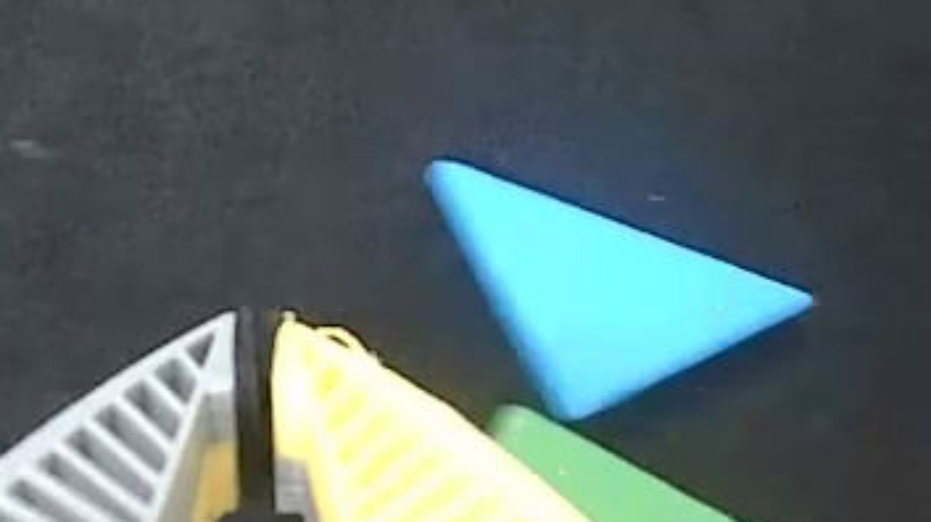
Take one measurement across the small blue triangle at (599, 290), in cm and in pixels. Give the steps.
Real size: about 2.4 cm
Endpoints: (554, 411), (624, 224)
Size in the image = sqrt((624 - 554)^2 + (411 - 224)^2) = 200 px
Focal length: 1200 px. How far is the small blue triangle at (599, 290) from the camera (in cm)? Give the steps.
Depth = focal length * real size / size in the image = 1200 * 2.4 / 200 = 14.4 cm
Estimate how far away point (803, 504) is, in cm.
14.2
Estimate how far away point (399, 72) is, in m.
0.153
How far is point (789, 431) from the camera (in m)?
0.144
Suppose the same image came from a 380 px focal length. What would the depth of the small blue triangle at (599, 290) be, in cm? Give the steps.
Depth = focal length * real size / size in the image = 380 * 2.4 / 200 = 4.6 cm
